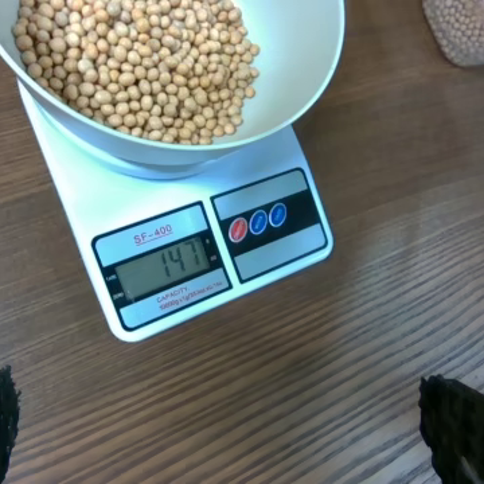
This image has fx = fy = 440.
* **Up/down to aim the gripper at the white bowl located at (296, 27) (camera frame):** Up.
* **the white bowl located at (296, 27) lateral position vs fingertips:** 37 mm right.
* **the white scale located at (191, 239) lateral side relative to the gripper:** Left.
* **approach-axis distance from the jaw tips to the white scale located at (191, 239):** 162 mm.
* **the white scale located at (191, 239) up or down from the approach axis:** Down.
